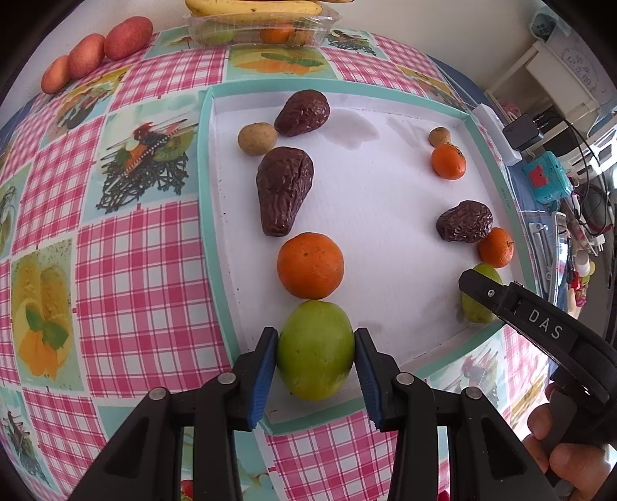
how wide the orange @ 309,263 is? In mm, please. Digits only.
34

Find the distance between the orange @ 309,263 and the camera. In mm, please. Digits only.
114

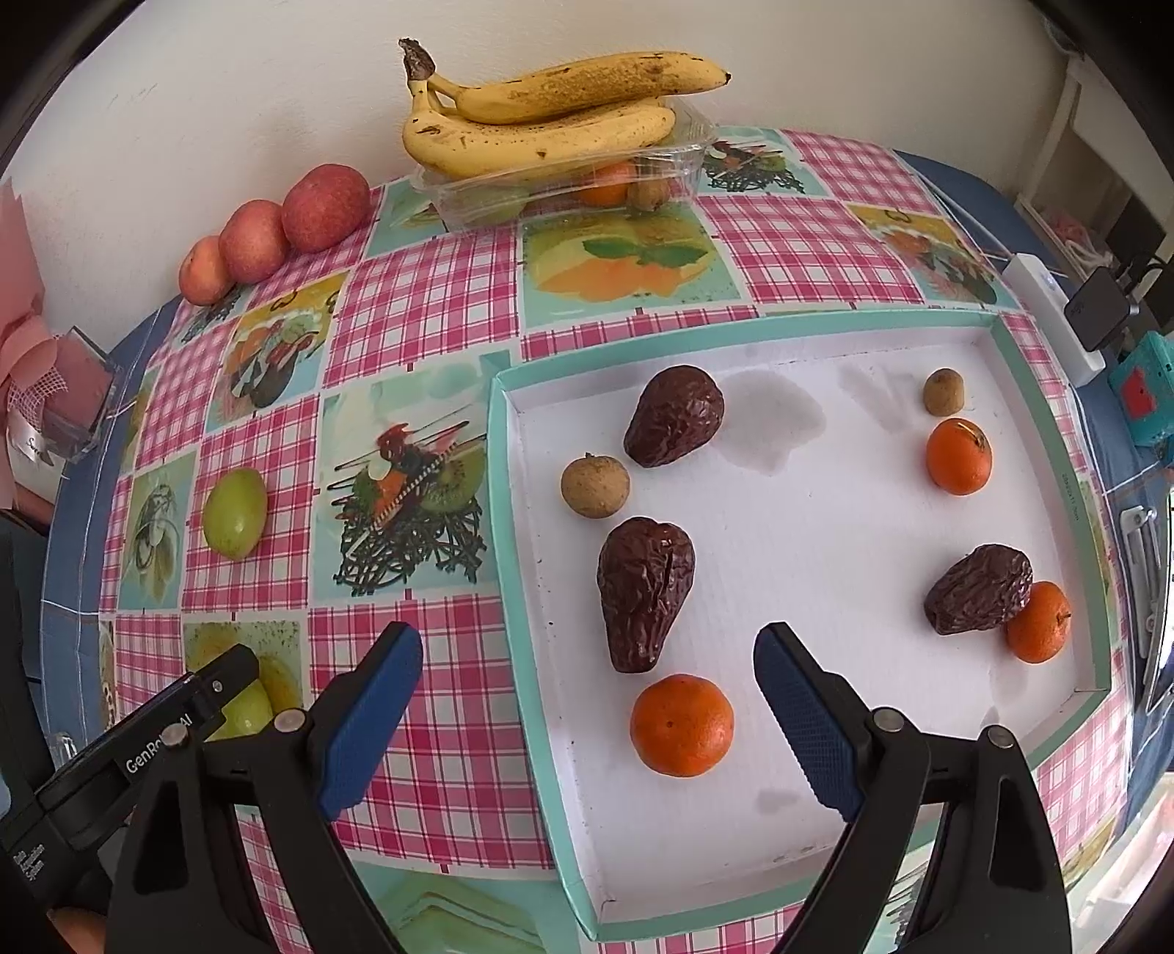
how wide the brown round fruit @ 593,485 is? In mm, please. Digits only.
26

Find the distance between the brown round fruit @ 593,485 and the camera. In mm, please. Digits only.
164

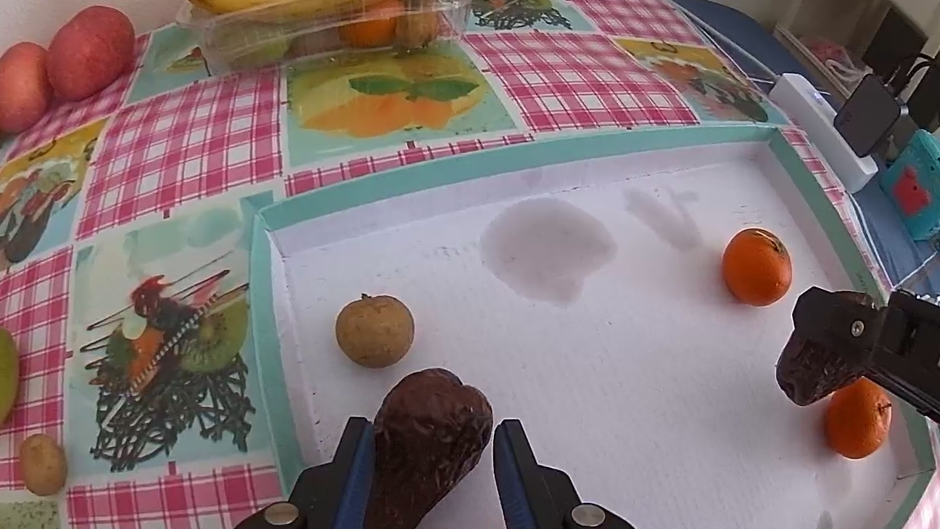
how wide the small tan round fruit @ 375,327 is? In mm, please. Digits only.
26

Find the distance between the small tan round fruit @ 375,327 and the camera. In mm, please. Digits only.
140

